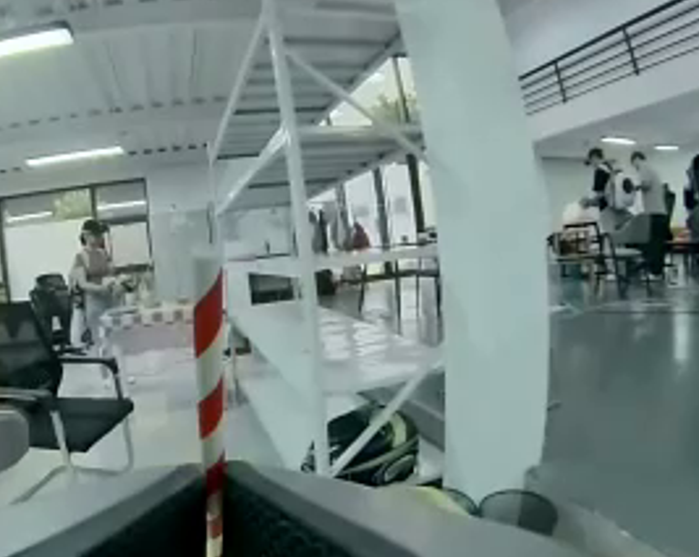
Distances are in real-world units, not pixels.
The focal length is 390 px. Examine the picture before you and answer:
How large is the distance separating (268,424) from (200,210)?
3495 mm

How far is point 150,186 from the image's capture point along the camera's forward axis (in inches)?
175.70

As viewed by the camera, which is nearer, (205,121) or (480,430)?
(480,430)

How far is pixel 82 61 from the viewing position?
261.5 cm

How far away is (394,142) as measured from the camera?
1.599 metres

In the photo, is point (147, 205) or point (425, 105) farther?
point (147, 205)

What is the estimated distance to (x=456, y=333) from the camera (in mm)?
1326

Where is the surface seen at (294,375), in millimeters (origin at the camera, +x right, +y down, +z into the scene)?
(-203, 379, 1522)

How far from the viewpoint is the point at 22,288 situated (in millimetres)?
3829

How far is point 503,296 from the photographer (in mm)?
1225

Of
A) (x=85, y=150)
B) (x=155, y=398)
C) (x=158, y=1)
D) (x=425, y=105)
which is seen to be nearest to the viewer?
(x=425, y=105)

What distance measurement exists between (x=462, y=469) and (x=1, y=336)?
1.980m

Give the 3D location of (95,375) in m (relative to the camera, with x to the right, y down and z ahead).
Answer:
(-2.559, 1.049, 3.436)

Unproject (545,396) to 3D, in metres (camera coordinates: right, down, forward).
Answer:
(0.671, 0.384, 1.331)

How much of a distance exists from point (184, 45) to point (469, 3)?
108.21 inches

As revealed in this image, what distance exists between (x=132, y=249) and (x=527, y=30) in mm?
7397

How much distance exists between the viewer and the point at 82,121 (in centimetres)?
369.7

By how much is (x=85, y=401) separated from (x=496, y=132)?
2044 mm

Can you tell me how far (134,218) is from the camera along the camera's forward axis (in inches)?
173.08

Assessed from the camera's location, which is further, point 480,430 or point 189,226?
point 189,226

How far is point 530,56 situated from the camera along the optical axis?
6590mm

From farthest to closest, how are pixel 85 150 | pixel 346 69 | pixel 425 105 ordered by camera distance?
pixel 85 150 → pixel 346 69 → pixel 425 105

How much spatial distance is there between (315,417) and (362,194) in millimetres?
6446
